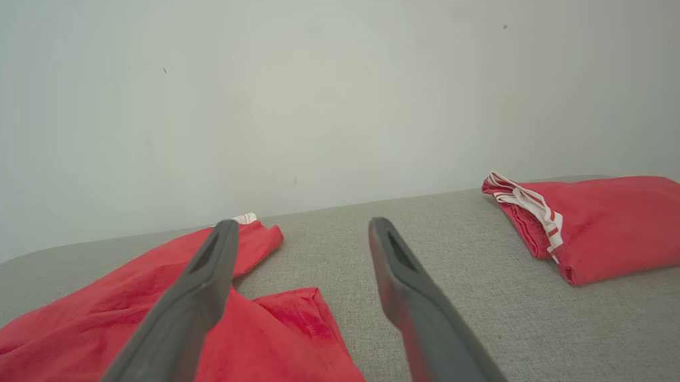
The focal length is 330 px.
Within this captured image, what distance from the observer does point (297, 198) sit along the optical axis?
0.662 metres

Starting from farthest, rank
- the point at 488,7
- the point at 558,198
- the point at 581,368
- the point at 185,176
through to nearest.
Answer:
1. the point at 185,176
2. the point at 488,7
3. the point at 558,198
4. the point at 581,368

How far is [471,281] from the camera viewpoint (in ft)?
0.954

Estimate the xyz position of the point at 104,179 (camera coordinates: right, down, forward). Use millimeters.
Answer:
(-503, -27, 661)

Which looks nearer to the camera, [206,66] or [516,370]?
[516,370]

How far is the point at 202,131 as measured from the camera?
2.042 feet

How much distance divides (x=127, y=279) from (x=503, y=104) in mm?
619

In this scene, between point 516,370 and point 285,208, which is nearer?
point 516,370

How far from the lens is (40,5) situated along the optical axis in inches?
21.98

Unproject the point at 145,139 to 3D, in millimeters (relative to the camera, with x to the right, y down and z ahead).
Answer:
(-386, -103, 631)

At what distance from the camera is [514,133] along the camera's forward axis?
611 millimetres

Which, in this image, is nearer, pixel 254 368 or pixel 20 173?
pixel 254 368

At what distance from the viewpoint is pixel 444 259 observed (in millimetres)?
323

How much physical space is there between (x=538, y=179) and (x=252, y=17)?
0.584m

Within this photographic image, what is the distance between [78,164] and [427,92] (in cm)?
71.5

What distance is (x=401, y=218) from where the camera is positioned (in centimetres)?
42.1

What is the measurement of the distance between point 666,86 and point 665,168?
0.482 feet

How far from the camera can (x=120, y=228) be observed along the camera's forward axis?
698 millimetres

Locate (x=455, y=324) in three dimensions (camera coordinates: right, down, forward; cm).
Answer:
(2.6, 3.0, 7.2)

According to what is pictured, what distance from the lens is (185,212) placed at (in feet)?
2.235

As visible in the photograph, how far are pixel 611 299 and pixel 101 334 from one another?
1.332ft

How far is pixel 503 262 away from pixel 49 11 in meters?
0.821

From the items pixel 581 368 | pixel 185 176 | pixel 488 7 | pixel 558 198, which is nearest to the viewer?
pixel 581 368
